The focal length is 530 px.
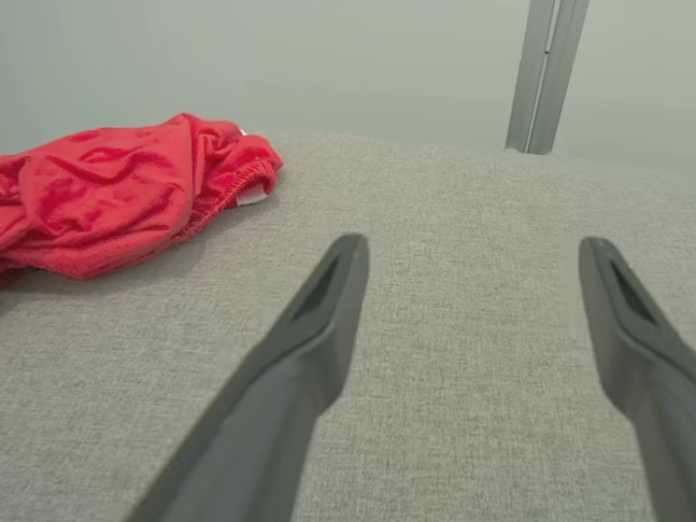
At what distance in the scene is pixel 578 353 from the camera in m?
0.245

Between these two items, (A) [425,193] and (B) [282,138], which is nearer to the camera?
(A) [425,193]

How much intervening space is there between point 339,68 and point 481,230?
490 mm

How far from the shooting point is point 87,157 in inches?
12.85

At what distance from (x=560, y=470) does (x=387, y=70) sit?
63.3cm

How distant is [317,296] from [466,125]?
0.709m

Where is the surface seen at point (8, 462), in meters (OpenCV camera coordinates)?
(-0.124, 0.074, 0.222)

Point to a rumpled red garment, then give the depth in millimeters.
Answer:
(59,198), 289 millimeters

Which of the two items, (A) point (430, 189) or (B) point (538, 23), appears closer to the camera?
(A) point (430, 189)

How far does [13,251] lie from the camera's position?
0.914 ft

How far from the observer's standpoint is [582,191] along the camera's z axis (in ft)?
1.240

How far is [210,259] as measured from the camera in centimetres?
31.2

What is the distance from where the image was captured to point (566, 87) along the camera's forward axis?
68.4 cm

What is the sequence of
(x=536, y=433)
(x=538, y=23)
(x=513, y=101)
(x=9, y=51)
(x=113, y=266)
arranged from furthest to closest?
(x=9, y=51)
(x=513, y=101)
(x=538, y=23)
(x=113, y=266)
(x=536, y=433)

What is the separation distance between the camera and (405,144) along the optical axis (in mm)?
455

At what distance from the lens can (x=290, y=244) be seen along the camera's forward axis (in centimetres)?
32.0

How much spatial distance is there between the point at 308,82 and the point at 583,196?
1.636ft

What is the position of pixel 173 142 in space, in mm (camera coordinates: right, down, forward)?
(-97, -68, 319)
